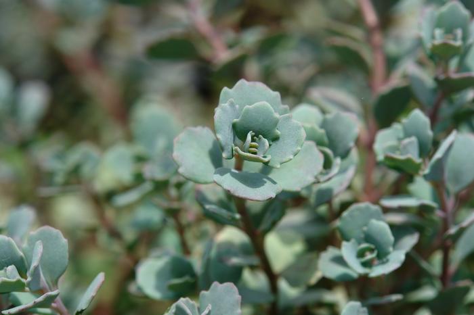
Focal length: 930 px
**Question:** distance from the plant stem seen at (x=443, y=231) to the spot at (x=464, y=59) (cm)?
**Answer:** Roughly 5.4cm in a straight line.

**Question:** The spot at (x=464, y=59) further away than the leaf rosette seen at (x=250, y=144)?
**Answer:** Yes.

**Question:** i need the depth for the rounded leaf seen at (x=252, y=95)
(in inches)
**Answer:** 9.8in.

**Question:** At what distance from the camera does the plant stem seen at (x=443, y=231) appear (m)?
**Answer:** Around 0.286m.

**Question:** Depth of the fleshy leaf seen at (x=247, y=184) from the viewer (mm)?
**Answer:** 242mm, roughly.

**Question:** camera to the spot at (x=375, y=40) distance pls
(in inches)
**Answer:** It's about 14.2in away.

